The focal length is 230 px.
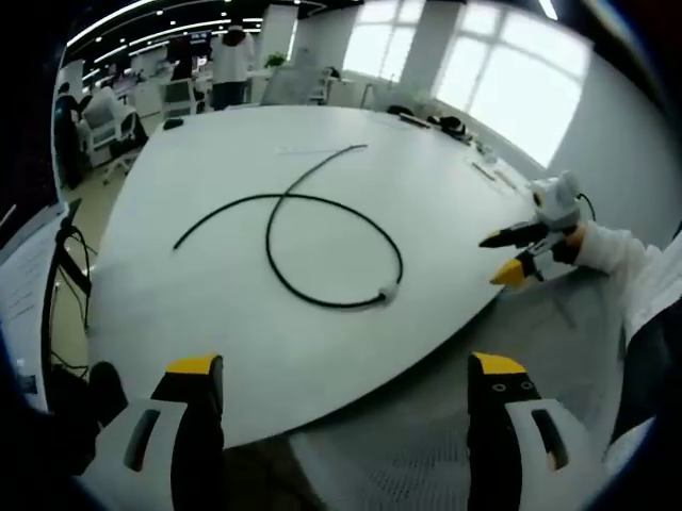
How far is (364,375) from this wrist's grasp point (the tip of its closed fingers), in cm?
15.4

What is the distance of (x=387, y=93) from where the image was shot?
1.335 m

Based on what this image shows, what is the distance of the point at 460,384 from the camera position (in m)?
0.247

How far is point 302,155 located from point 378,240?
0.343 metres

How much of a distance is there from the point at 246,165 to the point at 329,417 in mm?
540

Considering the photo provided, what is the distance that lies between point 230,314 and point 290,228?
7.08 inches

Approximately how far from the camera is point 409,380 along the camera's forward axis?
0.249 m

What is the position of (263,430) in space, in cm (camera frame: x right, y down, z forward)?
(-8.5, 18.4, 17.5)

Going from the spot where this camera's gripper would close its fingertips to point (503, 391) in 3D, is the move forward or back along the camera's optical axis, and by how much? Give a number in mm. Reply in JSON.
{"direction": "back", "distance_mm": 52}

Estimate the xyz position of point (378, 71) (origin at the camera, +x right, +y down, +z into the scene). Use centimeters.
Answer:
(53.5, -288.3, 261.4)

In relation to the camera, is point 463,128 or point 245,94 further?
point 245,94

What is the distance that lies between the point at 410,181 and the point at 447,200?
118mm

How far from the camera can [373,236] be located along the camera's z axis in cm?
40.6

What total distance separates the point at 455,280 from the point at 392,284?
0.480ft

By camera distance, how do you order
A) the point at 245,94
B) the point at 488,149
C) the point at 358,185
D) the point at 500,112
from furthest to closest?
the point at 245,94 > the point at 500,112 > the point at 488,149 > the point at 358,185

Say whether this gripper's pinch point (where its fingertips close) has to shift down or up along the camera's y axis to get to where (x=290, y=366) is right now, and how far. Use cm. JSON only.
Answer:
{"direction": "down", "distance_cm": 6.8}

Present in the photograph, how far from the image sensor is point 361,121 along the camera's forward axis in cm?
94.7

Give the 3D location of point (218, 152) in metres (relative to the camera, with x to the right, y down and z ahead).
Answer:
(-0.349, -0.290, 0.510)

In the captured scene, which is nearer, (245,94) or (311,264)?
(311,264)

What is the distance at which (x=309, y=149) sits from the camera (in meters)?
0.603

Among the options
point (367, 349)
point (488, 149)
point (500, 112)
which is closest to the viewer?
point (367, 349)

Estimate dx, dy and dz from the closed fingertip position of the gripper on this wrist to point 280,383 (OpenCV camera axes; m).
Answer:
(-0.074, 0.083, 0.100)

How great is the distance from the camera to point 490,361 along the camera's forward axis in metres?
0.086

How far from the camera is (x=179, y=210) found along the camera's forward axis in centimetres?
34.5

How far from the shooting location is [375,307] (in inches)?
12.24

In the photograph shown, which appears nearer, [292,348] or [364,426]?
[364,426]
